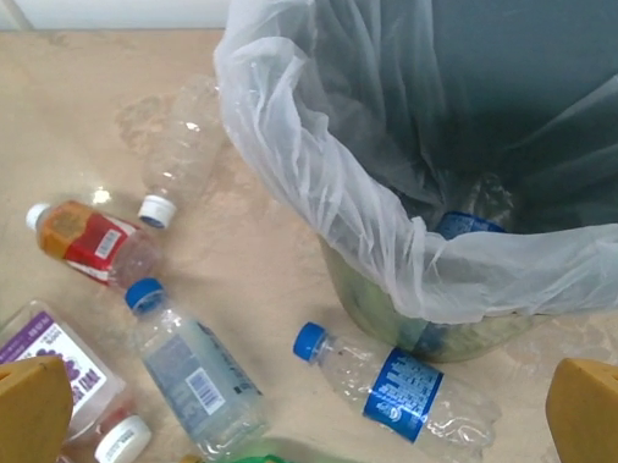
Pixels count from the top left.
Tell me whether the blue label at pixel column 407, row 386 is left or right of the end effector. right
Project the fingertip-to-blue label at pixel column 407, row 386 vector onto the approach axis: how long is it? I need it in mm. 179
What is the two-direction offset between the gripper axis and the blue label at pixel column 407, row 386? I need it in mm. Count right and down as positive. (70, 195)
